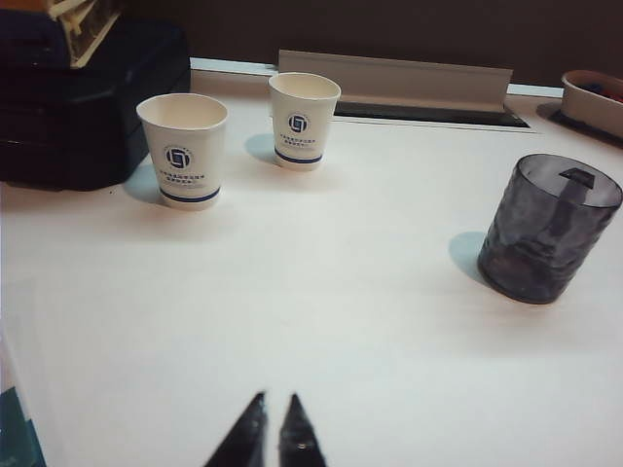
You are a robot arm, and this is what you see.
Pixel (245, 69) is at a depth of 27.4 in.
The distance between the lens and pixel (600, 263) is 16.5 in.
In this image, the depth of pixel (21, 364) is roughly 10.6 in.
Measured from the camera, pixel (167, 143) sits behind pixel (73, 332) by 2.6 in.
